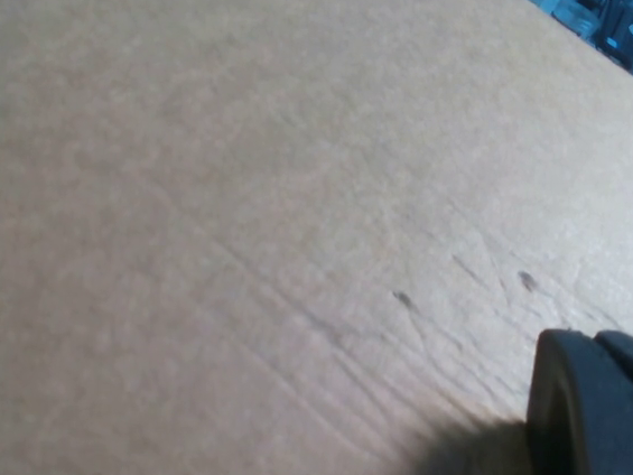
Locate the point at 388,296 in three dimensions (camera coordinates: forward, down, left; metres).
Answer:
(0.125, 0.011, -0.013)

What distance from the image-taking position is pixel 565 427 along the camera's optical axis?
89 mm

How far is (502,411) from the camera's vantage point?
0.389ft

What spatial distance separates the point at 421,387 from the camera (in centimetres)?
11.5

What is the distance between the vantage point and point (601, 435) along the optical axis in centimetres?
8.1

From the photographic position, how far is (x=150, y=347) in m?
0.10

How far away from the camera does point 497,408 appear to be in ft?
0.39

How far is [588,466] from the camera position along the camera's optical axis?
7.3 centimetres

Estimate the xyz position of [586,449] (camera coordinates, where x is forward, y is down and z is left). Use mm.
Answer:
(77, 24, -30)

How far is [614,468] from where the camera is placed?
74mm

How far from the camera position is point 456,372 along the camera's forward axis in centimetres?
12.0

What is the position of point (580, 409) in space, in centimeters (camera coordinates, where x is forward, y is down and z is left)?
(8.6, 2.2, -3.3)
